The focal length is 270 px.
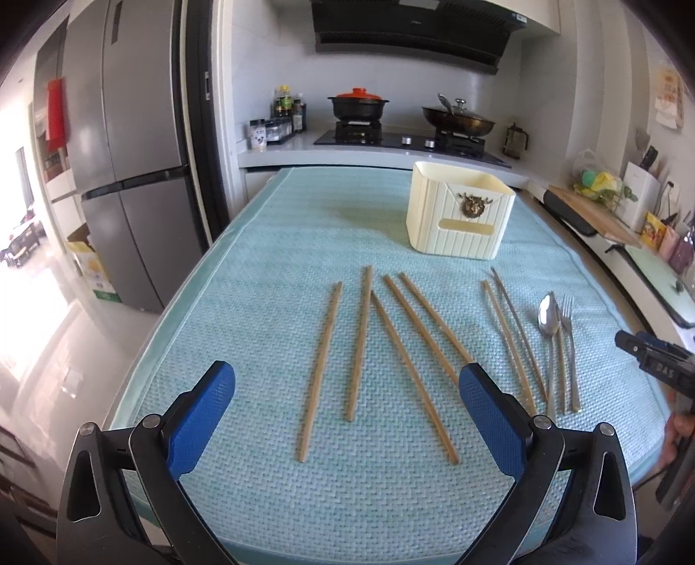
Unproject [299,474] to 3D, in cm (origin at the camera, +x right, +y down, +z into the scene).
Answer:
(-3.6, 14.6, 17.1)

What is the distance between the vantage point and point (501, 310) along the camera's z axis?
0.311 m

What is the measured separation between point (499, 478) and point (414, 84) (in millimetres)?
1445

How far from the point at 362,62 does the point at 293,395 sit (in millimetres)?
1387

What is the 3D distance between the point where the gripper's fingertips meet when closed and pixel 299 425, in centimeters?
11.9

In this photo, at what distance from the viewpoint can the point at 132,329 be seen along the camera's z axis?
1167 mm

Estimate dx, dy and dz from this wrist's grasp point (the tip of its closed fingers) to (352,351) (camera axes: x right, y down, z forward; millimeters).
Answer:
(8, 31, 142)

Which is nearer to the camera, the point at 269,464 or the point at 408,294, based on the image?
the point at 269,464

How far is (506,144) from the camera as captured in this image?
1.047 m

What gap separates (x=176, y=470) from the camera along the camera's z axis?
0.175 ft

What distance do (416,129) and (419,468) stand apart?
4.570ft

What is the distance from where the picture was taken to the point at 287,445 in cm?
19.1

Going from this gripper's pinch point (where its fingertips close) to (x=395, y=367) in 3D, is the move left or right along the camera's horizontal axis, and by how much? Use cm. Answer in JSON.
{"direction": "right", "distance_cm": 5.0}

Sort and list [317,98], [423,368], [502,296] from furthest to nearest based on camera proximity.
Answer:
[317,98] → [502,296] → [423,368]

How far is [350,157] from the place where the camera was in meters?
0.760

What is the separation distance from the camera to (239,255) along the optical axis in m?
0.407

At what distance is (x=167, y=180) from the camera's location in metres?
0.759

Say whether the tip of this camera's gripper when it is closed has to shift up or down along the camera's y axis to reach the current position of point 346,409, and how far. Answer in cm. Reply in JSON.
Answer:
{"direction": "down", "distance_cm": 7.2}

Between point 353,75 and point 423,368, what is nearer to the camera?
point 423,368

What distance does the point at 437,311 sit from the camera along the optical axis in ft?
1.045

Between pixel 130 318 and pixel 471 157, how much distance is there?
1921mm

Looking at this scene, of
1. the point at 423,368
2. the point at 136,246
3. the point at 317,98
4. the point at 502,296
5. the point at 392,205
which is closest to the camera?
the point at 423,368

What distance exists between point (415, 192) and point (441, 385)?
0.305 metres

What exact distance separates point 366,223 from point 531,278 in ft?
1.040

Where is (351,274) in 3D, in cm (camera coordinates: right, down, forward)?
(0.9, -1.9, 37.2)

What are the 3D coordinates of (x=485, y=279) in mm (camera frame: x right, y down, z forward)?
(210, -13, 363)
